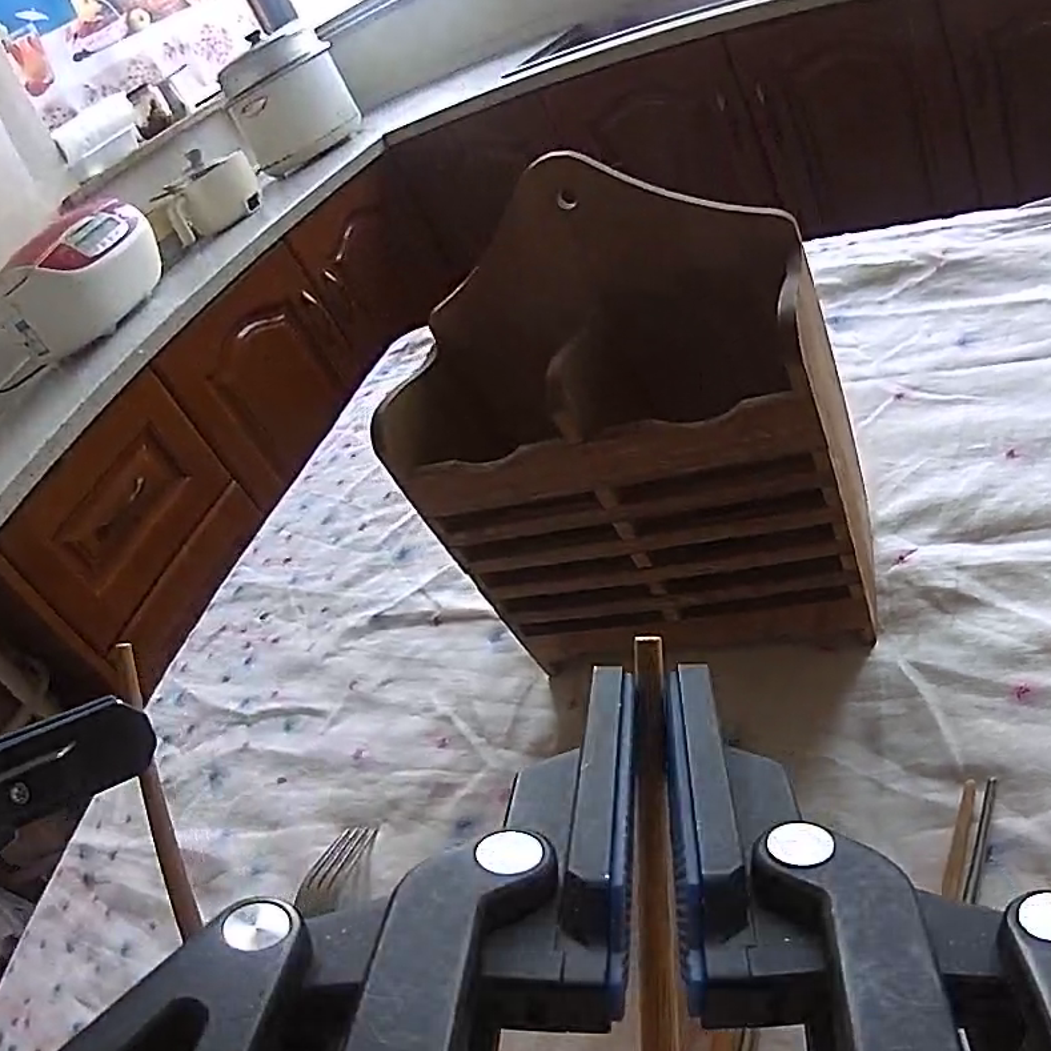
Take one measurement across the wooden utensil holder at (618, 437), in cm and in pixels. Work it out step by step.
Actual span ≈ 17.4 cm
Edge pixels: (595, 162), (634, 634)
Span in pixels = sqrt((634 - 595)^2 + (634 - 162)^2) = 474 px
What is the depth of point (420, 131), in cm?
145.6
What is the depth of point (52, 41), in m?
1.382
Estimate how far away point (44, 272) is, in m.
1.022
